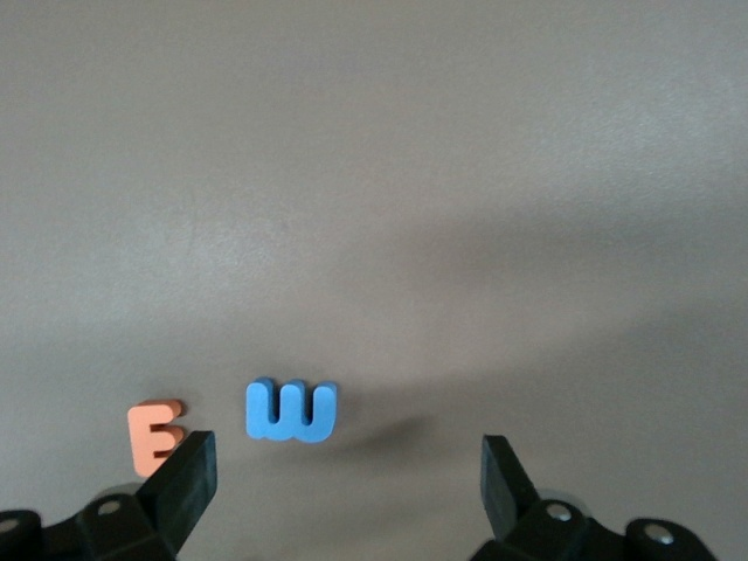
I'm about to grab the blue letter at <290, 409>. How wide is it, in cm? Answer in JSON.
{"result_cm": 2.5}
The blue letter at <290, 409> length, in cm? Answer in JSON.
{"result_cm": 3.8}
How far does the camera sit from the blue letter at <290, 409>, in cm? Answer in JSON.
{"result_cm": 18.6}
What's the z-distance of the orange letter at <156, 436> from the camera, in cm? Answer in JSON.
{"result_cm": 19.2}
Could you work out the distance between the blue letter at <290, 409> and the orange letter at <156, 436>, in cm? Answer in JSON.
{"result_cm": 6.0}
